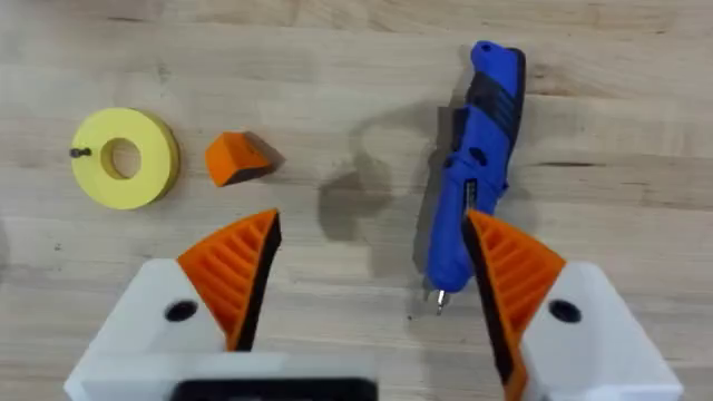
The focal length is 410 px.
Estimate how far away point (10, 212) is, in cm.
37.9
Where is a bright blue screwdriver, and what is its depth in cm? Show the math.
Location: (477, 167)
Opposite edges: (451, 293), (501, 46)
Apparent span = sqrt((501 - 451)^2 + (293 - 46)^2) = 252 px
Real span ≈ 20.1 cm
Depth = focal length * real span / apparent span = 410 * 20.1 / 252 = 32.7 cm
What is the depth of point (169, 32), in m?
0.354
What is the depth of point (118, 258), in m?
0.383
